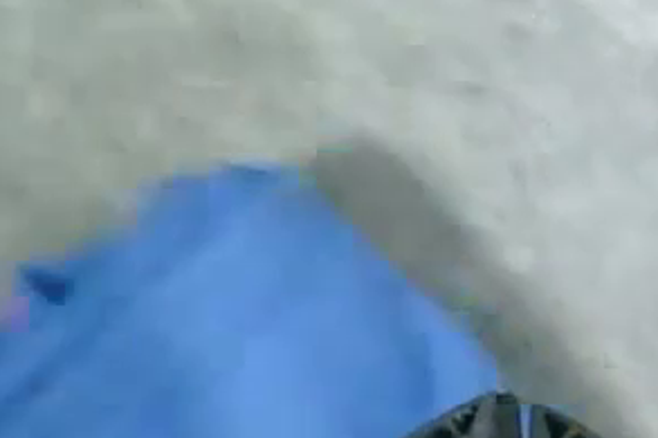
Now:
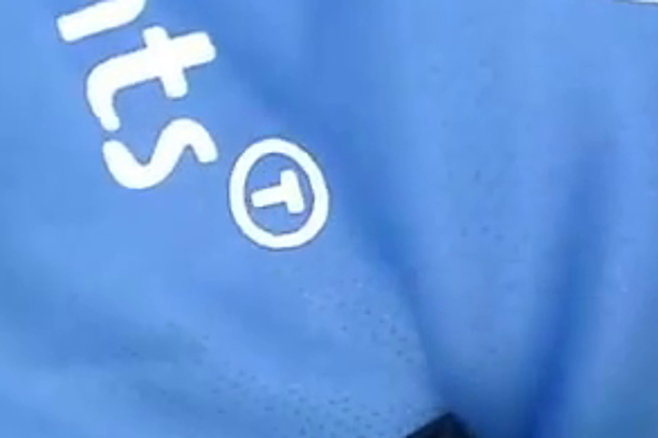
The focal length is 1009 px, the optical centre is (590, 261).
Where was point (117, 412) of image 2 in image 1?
out of view
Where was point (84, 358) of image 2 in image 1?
out of view
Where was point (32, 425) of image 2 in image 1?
out of view
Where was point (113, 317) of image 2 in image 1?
out of view
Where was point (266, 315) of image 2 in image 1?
out of view
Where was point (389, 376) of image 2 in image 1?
out of view
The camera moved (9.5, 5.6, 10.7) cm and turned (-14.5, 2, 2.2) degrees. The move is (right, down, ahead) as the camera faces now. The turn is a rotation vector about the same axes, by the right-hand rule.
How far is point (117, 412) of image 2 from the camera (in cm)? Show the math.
Same point in image 1: out of view, so can't triangulate
Depth by eye ≈ 13.5 cm
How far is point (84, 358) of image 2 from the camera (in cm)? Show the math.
Same point in image 1: out of view, so can't triangulate
Depth by eye ≈ 13.3 cm
